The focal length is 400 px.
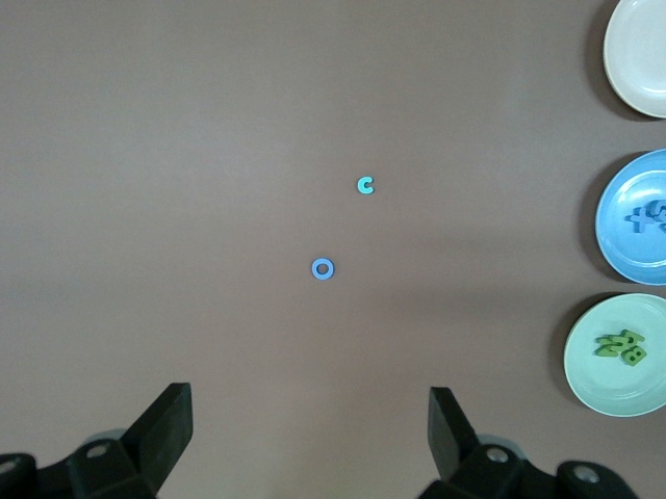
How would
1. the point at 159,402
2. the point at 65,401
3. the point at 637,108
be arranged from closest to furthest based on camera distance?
the point at 159,402, the point at 637,108, the point at 65,401

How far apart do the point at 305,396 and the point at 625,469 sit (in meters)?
0.54

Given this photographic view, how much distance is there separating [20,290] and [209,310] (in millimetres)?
303

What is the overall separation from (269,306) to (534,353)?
1.397 ft

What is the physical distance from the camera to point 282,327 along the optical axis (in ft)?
2.08

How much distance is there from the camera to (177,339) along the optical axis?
0.64 metres

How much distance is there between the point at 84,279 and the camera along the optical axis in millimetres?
628

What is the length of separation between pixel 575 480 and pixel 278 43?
2.008 ft

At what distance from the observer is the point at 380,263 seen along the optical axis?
61.7 centimetres

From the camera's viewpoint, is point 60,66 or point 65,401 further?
point 65,401

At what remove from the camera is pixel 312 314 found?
63.1 cm

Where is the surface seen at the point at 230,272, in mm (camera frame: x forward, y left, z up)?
(623, 163, -29)

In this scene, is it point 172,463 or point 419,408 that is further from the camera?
point 419,408

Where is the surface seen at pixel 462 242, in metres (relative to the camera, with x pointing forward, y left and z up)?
(0.611, -0.191, 0.017)

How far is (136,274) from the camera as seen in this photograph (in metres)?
0.63

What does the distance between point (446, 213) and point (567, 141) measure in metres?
0.20

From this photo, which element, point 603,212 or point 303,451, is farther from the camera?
point 303,451

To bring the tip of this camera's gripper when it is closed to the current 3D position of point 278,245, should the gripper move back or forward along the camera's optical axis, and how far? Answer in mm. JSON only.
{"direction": "forward", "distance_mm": 452}

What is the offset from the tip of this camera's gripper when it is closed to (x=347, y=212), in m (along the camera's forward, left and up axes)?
(0.442, -0.026, 0.124)

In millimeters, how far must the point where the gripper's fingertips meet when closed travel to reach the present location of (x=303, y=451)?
570

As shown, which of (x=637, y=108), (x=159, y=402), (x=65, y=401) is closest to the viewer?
(x=159, y=402)

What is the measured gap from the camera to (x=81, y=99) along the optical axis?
0.59 metres

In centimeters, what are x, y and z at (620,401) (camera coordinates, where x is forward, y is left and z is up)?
(63.3, -45.0, -23.4)

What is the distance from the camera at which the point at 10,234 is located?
0.62m

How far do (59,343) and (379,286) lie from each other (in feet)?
1.71

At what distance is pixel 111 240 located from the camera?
2.029ft

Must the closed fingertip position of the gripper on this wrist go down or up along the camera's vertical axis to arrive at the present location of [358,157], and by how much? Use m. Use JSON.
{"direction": "up", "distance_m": 0.205}
